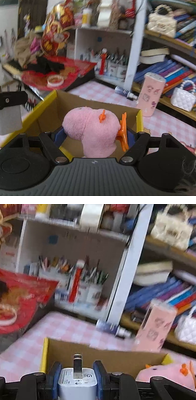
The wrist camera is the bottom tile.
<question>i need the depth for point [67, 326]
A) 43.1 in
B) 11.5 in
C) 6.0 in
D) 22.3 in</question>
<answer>D</answer>
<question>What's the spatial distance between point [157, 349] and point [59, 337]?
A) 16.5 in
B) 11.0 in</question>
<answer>B</answer>
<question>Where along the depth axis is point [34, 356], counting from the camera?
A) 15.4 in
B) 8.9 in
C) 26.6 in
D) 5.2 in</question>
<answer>A</answer>
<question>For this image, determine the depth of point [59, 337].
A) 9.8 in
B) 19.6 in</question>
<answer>B</answer>
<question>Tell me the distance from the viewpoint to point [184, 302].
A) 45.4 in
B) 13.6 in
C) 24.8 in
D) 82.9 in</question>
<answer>C</answer>
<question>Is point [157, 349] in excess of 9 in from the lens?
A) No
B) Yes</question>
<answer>B</answer>
